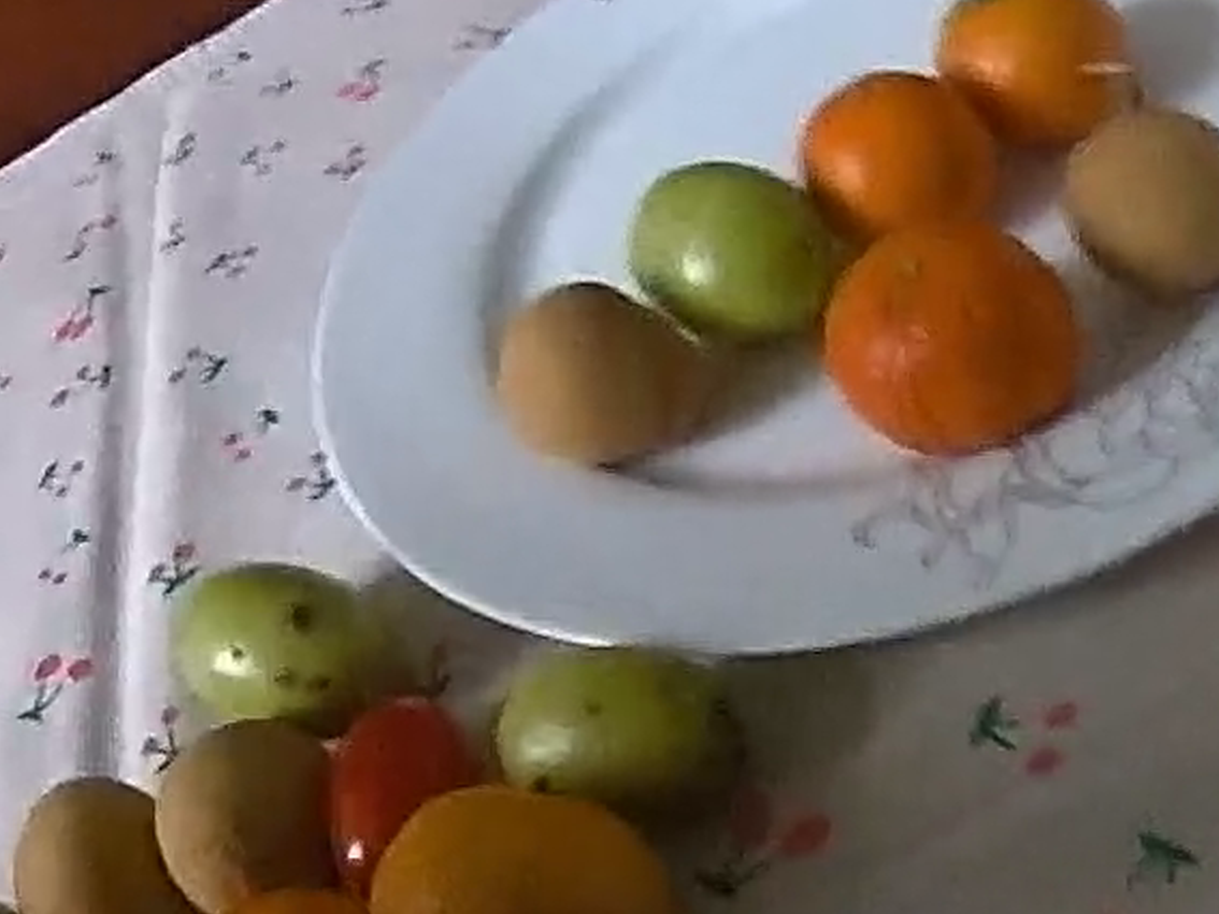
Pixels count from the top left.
Question: In the image, should the smooth yellow-orange oval fruit @ (517, 910) move up or down to reach the orange @ (947, 327)?
Answer: up

Question: If the smooth yellow-orange oval fruit @ (517, 910) were slid to the green fruit @ (732, 250), which way would it move in the image, down or up?
Answer: up

Question: Moving the green fruit @ (732, 250) horizontally to reach the orange @ (947, 327): right or left?
Answer: right

Question: Quick one: in the image, is the smooth yellow-orange oval fruit @ (517, 910) right of the orange @ (947, 327) or left of it?
Answer: left

Question: Is the orange @ (947, 327) broader than 13 mm? Yes or no?
Answer: yes

